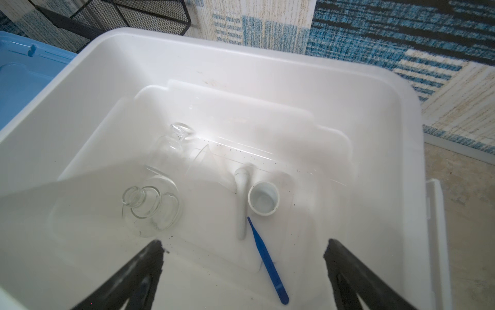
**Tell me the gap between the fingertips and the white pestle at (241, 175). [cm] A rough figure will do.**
20 centimeters.

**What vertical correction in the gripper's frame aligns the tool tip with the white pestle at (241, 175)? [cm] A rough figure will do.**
8 centimeters down.

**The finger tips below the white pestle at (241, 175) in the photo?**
Yes.

